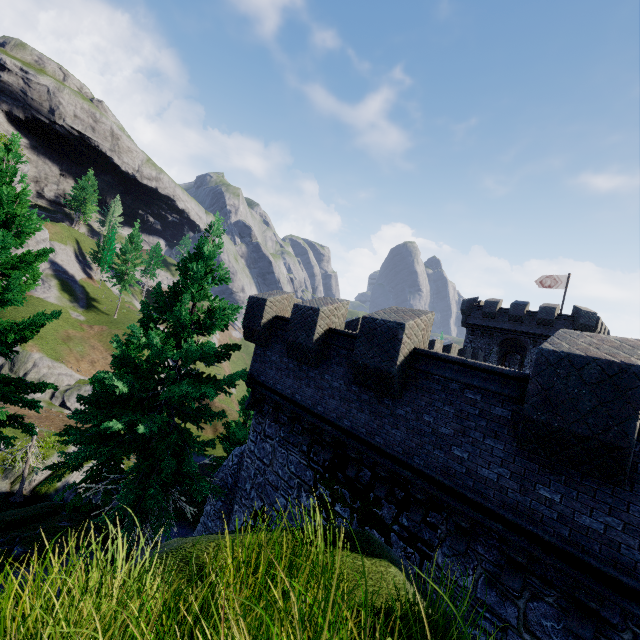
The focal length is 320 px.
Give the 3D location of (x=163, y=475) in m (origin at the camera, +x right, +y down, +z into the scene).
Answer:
(-4.67, 4.64, 9.55)

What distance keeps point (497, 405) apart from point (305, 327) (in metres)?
5.57

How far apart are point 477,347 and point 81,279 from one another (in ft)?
208

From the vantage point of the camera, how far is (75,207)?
63.0 m

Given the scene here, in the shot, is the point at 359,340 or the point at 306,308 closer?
the point at 359,340

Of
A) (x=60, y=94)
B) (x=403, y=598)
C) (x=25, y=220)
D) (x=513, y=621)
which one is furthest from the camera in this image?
(x=60, y=94)

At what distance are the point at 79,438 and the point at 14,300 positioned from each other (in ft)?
16.3

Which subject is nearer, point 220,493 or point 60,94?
point 220,493

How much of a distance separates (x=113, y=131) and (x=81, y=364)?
54.7 meters

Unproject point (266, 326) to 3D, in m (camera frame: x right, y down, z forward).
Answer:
(-2.00, 0.24, 11.98)

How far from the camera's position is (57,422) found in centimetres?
3047

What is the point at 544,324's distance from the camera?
30.2 m

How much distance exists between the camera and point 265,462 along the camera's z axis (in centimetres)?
1180

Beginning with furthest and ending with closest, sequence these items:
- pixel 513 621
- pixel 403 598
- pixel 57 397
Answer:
pixel 57 397
pixel 513 621
pixel 403 598

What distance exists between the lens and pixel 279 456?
37.1ft

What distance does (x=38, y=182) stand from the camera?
211 ft

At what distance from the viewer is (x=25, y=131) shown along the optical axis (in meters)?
59.8

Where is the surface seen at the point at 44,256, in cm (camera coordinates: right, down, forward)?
(-921, -212, 1070)

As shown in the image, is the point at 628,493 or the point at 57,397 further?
the point at 57,397

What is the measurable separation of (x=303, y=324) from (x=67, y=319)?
51769 mm

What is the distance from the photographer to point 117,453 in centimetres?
1466

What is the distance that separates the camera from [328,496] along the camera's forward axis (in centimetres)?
941

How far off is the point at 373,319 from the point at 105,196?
8799 cm
